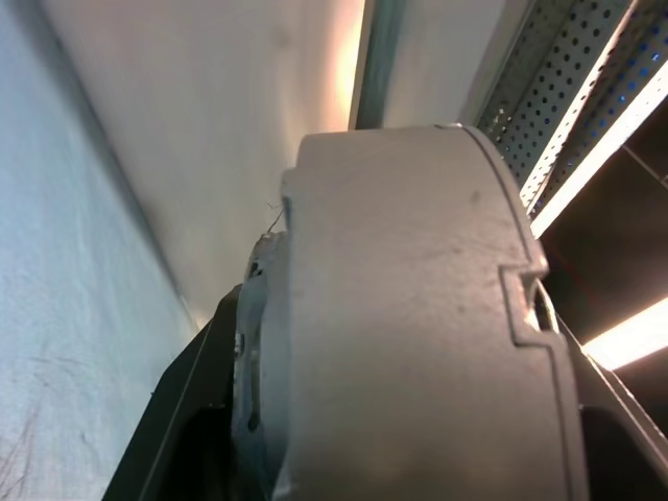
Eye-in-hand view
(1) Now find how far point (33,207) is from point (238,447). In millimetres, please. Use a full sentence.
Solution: Point (33,207) lies at a distance from point (238,447) of about 313 millimetres.
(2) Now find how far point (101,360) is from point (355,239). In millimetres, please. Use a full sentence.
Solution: Point (101,360) lies at a distance from point (355,239) of about 342 millimetres.
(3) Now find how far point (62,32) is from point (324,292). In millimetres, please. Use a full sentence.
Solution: Point (62,32) lies at a distance from point (324,292) of about 606 millimetres.
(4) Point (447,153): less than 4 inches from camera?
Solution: yes
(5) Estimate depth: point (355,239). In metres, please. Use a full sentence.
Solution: Relative to the camera, point (355,239) sits at a depth of 0.064 metres.
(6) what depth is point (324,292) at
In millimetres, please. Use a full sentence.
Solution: Looking through the camera, point (324,292) is about 62 millimetres away.
